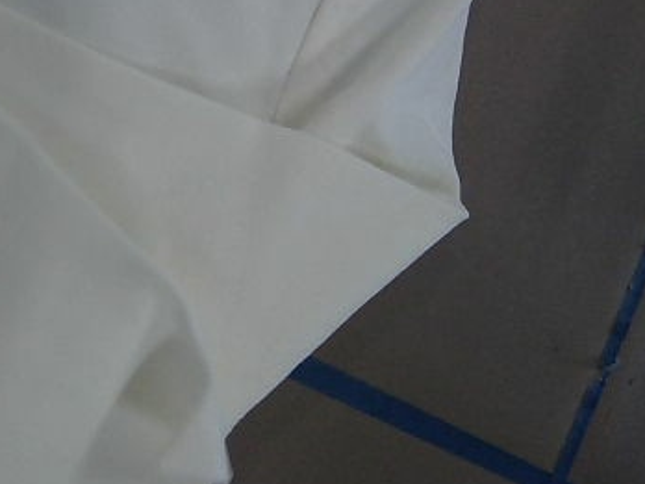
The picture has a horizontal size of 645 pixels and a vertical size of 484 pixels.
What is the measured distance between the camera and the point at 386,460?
12.92 inches

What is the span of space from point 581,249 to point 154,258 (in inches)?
7.82

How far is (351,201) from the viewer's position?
292 millimetres

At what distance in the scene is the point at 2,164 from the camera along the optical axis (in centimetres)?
22.3

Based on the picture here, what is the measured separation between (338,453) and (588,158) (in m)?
0.162

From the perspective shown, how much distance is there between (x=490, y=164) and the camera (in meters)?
0.338

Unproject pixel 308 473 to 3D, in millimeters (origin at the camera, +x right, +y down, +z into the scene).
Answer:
(-5, 80, 307)

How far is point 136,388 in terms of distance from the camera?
25.0 centimetres

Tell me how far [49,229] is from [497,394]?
0.202 metres

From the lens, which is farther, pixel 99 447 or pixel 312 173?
pixel 312 173

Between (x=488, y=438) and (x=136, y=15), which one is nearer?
(x=136, y=15)

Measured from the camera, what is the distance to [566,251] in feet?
1.218

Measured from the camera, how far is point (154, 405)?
0.832 ft

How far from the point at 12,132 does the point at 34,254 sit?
34 mm

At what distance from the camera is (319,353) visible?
0.301 metres

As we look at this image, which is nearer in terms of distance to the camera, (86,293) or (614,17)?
(86,293)

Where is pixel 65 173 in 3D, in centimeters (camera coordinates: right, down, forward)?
(-7.2, -1.9, 23.5)

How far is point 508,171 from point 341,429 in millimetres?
118

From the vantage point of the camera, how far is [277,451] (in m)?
0.297

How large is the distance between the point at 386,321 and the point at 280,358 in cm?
5.1

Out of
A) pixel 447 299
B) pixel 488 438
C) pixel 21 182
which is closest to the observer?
pixel 21 182

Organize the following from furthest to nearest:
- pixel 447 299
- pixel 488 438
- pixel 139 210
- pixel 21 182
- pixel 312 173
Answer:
pixel 488 438, pixel 447 299, pixel 312 173, pixel 139 210, pixel 21 182

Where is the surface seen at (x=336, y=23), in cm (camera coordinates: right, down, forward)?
(0.5, -7.2, 28.4)
